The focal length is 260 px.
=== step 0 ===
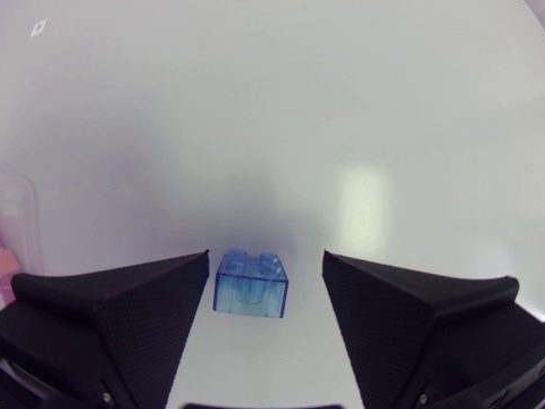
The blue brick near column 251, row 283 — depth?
10.2cm

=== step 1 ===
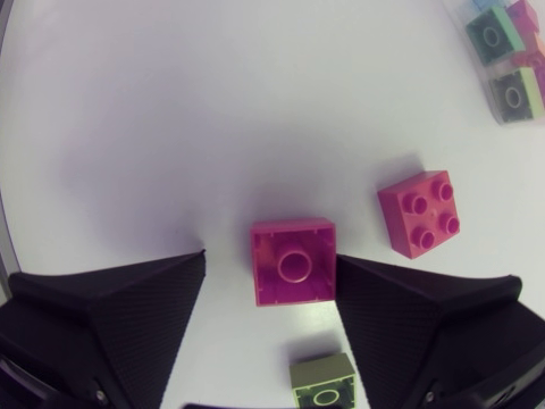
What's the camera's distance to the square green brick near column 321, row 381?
10.1cm

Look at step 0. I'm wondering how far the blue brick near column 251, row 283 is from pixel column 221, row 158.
6.6cm

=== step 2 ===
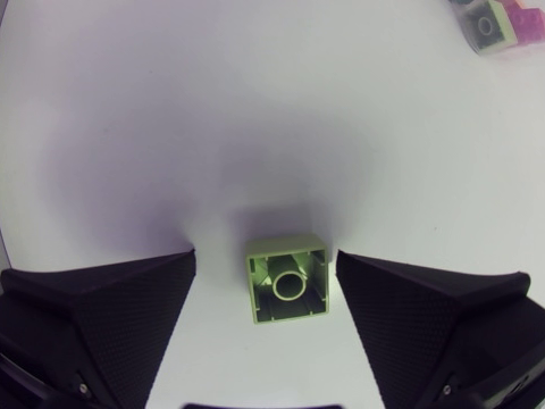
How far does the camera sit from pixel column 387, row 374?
6.6cm

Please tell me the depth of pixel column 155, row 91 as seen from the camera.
10.1cm

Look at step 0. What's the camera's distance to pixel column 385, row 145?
13.7cm

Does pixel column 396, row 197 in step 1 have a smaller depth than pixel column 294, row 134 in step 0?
yes

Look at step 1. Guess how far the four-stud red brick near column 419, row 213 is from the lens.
9.7cm

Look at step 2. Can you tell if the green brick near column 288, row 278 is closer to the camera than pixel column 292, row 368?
yes

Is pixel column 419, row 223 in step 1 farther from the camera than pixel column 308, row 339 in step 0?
no

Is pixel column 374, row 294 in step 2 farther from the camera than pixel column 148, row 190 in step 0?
no

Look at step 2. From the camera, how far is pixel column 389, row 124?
11.6cm

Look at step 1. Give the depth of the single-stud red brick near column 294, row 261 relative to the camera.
10.4cm

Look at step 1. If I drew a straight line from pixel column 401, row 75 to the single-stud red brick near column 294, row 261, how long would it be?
10.8cm

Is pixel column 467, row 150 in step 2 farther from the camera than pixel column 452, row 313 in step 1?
yes

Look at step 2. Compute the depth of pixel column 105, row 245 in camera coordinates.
10.9cm

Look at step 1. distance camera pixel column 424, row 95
11.3cm

